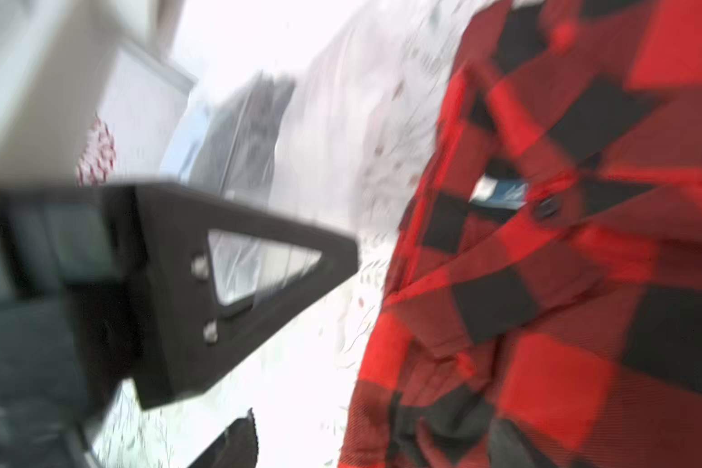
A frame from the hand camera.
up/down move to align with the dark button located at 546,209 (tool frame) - 4.1 cm up
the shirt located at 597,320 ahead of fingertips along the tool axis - 4.7 cm
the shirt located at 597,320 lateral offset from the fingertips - 9.8 cm to the right
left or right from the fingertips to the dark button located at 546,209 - right
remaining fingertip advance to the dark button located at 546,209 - 9.4 cm
